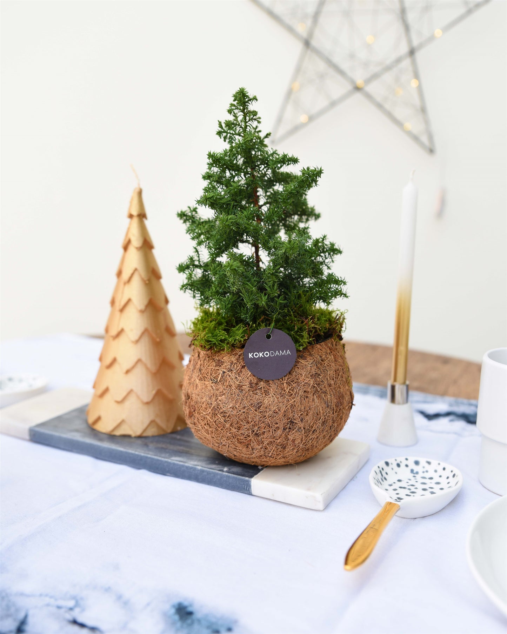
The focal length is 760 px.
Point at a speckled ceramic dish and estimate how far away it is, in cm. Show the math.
Pixel: (405, 496)
Edges: (344, 565), (445, 462)
Apparent size = sqrt((445 - 344)^2 + (565 - 462)^2) = 144 px
Physical size ≈ 10.4 cm
Distance from the camera = focal length * physical size / apparent size = 760 * 10.4 / 144 = 54.9 cm
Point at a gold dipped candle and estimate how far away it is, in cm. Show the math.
Pixel: (404, 283)
Edges: (399, 382), (412, 173)
Apparent size = sqrt((412 - 399)^2 + (382 - 173)^2) = 209 px
Physical size ≈ 17.4 cm
Distance from the camera = focal length * physical size / apparent size = 760 * 17.4 / 209 = 63.3 cm
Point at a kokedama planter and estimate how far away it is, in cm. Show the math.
Pixel: (268, 404)
Edges: (184, 408), (352, 399)
Apparent size = sqrt((352 - 184)^2 + (408 - 399)^2) = 168 px
Physical size ≈ 12.2 cm
Distance from the camera = focal length * physical size / apparent size = 760 * 12.2 / 168 = 55.2 cm
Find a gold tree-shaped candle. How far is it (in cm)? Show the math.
Pixel: (138, 347)
Edges: (138, 187), (138, 434)
Apparent size = 434 - 187 = 247 px
Physical size ≈ 21.1 cm
Distance from the camera = focal length * physical size / apparent size = 760 * 21.1 / 247 = 64.9 cm
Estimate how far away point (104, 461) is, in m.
0.620
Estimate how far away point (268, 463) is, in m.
0.563
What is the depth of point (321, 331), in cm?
57.3
